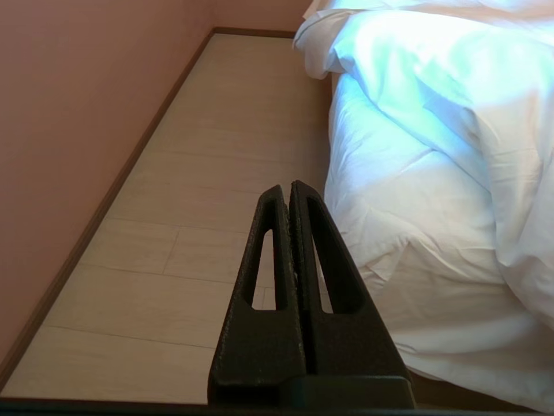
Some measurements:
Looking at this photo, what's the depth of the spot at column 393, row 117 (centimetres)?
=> The spot at column 393, row 117 sits 62.4 cm from the camera.
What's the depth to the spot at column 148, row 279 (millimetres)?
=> The spot at column 148, row 279 sits 1018 mm from the camera.
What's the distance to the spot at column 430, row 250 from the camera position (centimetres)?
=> The camera is separated from the spot at column 430, row 250 by 47.8 cm.
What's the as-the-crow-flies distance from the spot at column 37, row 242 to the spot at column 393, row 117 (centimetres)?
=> The distance separating the spot at column 37, row 242 and the spot at column 393, row 117 is roughly 84.1 cm.
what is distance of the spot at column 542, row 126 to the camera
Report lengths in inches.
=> Looking through the camera, the spot at column 542, row 126 is about 18.3 in away.
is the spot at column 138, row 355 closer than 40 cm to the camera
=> no
